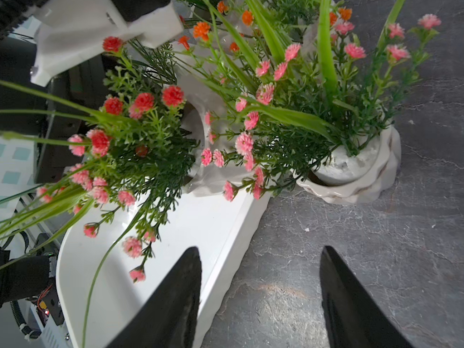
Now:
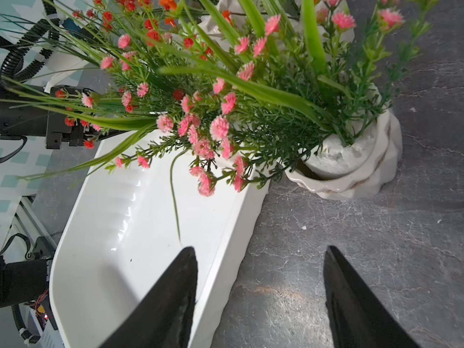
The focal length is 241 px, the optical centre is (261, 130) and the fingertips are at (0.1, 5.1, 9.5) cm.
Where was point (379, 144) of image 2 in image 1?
[381, 155]
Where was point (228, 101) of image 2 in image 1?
[252, 118]
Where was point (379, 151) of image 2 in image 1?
[381, 161]
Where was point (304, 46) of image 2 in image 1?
[318, 70]
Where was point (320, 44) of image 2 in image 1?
[333, 69]
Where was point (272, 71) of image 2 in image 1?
[288, 91]
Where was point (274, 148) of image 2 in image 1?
[290, 160]
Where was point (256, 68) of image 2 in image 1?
[275, 89]
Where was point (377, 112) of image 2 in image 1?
[380, 128]
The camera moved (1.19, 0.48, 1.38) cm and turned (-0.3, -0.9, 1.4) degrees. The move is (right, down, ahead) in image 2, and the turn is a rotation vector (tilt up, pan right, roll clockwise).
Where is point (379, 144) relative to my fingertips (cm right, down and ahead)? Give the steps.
In image 1: (381, 155)
Lens distortion: small
Without the rotation = (381, 155) rotated by (0.3, 0.9, -1.4) degrees = (386, 151)
Shift in x = 386 − 379 = 7 px, too small to triangulate
Depth by eye ≈ 14.4 cm
Right of the camera = (x − centre x) × depth ÷ focal length = (379 − 261) × 14.4 ÷ 241 = 7.1 cm
Down from the camera = (y − centre y) × depth ÷ focal length = (144 − 130) × 14.4 ÷ 241 = 0.8 cm
From the fingertips = (right, down, depth) − fingertips = (7.1, 0.8, 14.4) − (0.1, 5.1, 9.5) = (7.0, -4.3, 4.9) cm
Is that point where the fingertips would close? no
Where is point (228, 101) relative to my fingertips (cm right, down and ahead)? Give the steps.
In image 1: (252, 118)
Lens distortion: small
Without the rotation = (252, 118) rotated by (0.3, 0.9, -1.4) degrees = (255, 117)
Shift in x = 255 − 228 = 27 px
Pixels from centre = 255 − 261 = -6 px
Depth = (focal length × move right − pixels from centre × move ahead) ÷ shift = (241 × 1.19 − (-6) × 1.38) ÷ 27 = (286.79 − (-8.28)) ÷ 27 = 295.07 ÷ 27 = 10.9 cm
Right of the camera = (x − centre x) × depth ÷ focal length = (228 − 261) × 10.9 ÷ 241 = -1.5 cm
Down from the camera = (y − centre y) × depth ÷ focal length = (101 − 130) × 10.9 ÷ 241 = -1.3 cm
From the fingertips = (right, down, depth) − fingertips = (-1.5, -1.3, 10.9) − (0.1, 5.1, 9.5) = (-1.6, -6.4, 1.4) cm
Is that point where the fingertips would close? no
